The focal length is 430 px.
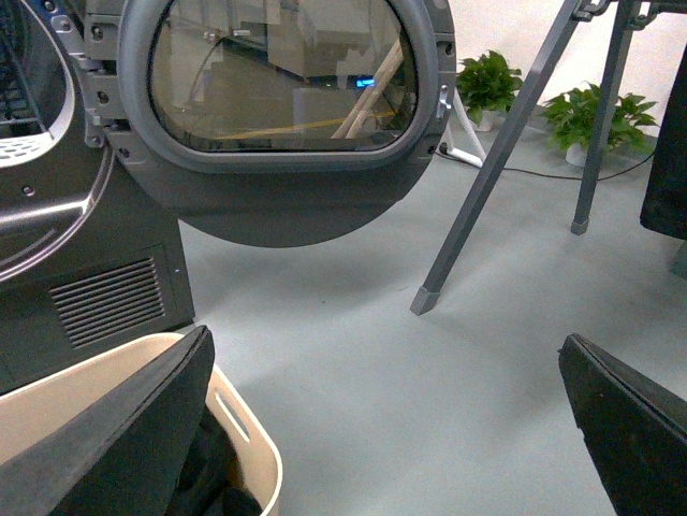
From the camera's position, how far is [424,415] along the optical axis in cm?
70.6

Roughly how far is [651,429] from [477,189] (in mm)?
808

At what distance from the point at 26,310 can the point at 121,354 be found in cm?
29.8

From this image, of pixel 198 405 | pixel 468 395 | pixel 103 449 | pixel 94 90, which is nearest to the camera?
pixel 103 449

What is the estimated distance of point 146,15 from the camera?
43.2 cm

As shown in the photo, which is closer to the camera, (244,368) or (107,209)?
(107,209)

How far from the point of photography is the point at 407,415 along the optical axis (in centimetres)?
70.7

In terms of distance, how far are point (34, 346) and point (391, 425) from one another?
59.9cm

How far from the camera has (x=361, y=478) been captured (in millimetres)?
603

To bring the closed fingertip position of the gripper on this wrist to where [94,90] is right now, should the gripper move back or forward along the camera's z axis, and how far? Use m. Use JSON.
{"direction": "forward", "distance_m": 0.370}

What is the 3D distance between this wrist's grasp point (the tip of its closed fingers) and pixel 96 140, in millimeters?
586

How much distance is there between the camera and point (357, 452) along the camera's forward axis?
2.101 ft

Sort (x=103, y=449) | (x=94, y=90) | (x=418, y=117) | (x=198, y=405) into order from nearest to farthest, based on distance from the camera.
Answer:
(x=103, y=449)
(x=198, y=405)
(x=94, y=90)
(x=418, y=117)

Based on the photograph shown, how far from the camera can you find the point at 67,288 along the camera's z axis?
2.259 feet

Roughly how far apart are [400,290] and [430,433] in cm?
40.9

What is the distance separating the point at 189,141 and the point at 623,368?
1.738 ft

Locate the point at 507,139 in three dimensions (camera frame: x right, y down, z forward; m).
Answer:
(0.301, -0.230, 0.783)

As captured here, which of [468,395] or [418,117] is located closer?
[418,117]

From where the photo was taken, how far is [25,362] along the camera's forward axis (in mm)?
703

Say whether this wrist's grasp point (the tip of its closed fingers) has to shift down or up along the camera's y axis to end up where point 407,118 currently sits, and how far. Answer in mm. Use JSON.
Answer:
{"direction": "up", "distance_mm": 218}

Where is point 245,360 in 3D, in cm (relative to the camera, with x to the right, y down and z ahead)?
(-18.4, 18.0, 80.2)

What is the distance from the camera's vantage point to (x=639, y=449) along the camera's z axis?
0.075m

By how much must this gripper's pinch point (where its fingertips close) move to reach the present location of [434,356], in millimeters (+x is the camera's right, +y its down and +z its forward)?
(168, 157, 733)

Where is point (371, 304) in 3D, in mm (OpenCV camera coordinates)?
(65, 91, 975)

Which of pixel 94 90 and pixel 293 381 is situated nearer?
pixel 94 90

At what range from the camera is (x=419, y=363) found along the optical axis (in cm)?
81.4

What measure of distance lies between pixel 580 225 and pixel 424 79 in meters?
1.004
